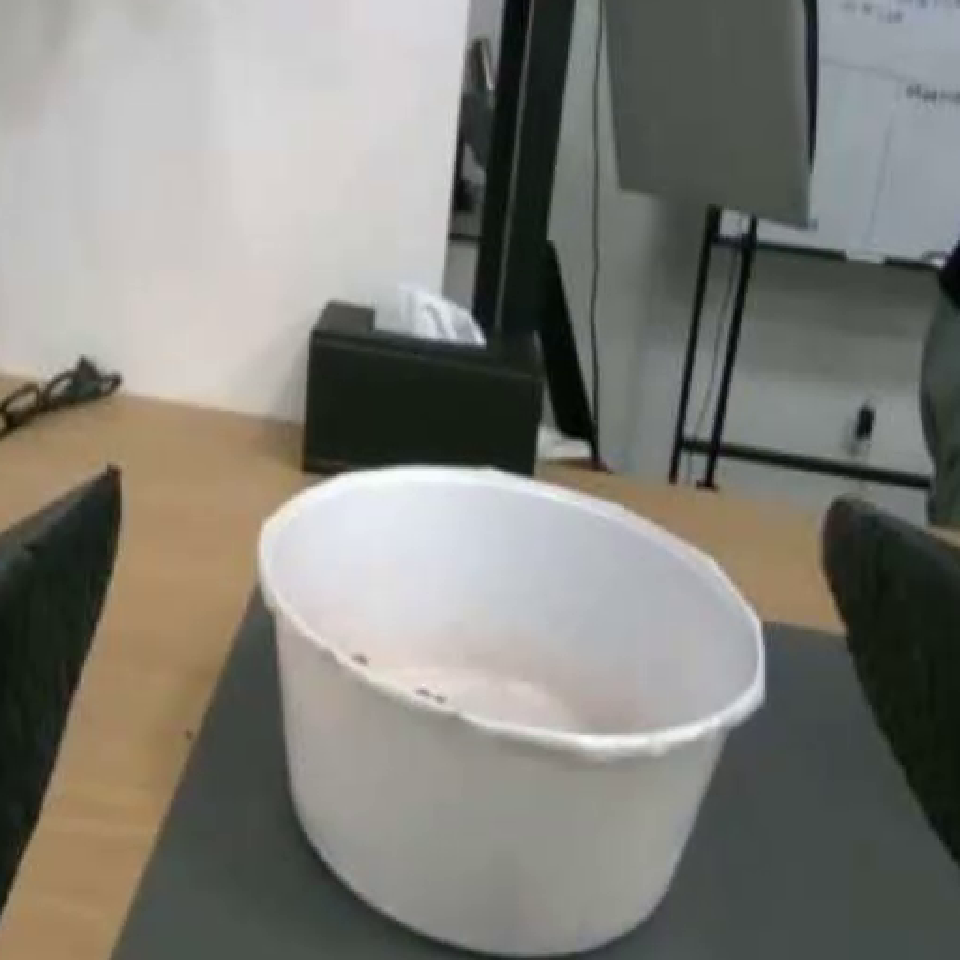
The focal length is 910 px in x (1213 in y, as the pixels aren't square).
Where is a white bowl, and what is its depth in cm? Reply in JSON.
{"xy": [522, 672], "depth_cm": 51.1}
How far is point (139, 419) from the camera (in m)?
0.81
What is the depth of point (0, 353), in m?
0.87
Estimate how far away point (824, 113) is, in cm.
258.8
